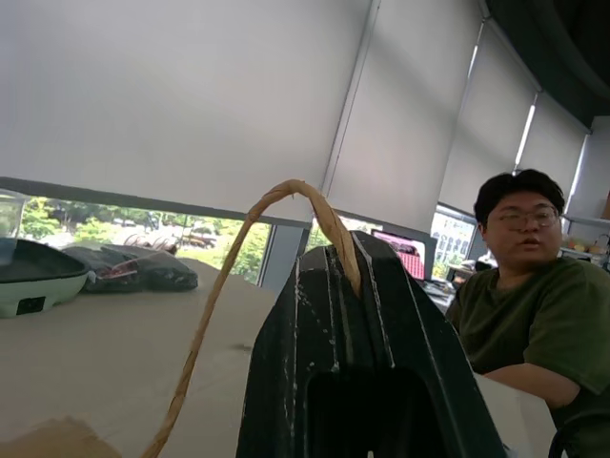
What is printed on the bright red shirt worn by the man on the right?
The man's shirt is not bright red; it is dark green.
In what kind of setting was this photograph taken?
An indoor office or workspace
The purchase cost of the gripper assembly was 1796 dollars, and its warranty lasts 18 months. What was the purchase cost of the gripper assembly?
1796 dollars
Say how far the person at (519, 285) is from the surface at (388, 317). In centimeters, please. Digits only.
95.9
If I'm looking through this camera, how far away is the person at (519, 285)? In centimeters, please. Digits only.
88.1
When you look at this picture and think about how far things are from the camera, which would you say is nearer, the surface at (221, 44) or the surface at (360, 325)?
surface at (360, 325)
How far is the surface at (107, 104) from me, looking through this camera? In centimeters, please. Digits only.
80.3
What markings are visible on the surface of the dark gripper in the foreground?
The dark surface bears pale scratches and scuffs, along with thin light lines running along its length.
